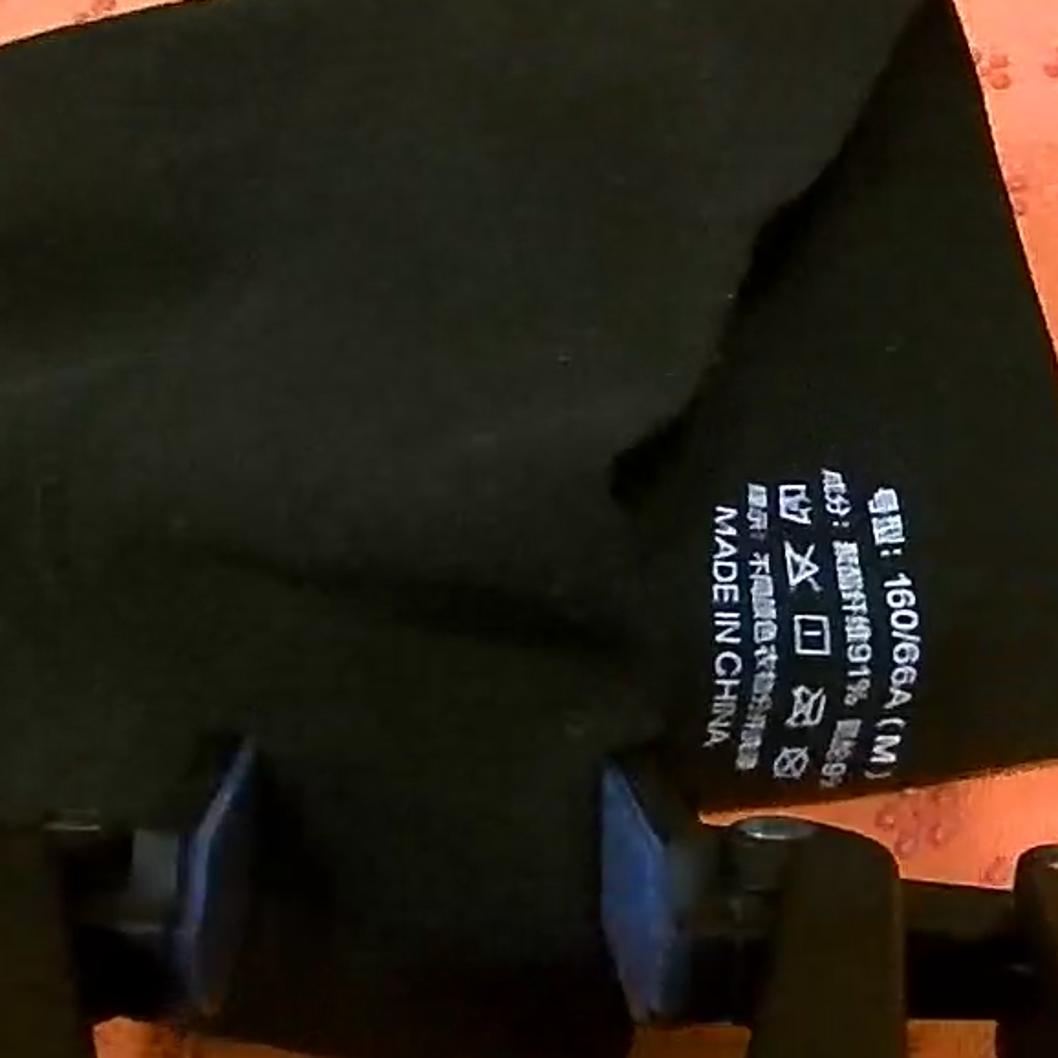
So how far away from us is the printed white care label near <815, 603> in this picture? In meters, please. Roughly 0.163 meters from the viewpoint.
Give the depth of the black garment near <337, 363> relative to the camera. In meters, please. 0.150 meters.
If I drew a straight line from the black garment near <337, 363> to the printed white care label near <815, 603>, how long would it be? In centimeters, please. They're about 6.6 centimeters apart.
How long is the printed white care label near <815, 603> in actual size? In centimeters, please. My estimate is 4.0 centimeters.
